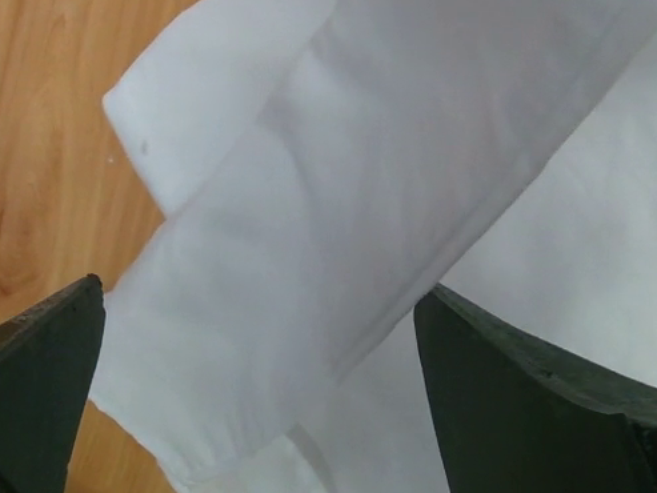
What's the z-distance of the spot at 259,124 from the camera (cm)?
22.9 centimeters.
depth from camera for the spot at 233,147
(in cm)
23.3 centimeters.
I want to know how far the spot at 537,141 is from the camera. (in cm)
19.9 centimeters.
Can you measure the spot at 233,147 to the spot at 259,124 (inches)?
0.6 inches.
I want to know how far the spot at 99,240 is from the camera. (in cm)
27.3 centimeters.
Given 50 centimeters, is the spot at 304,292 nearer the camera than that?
Yes.
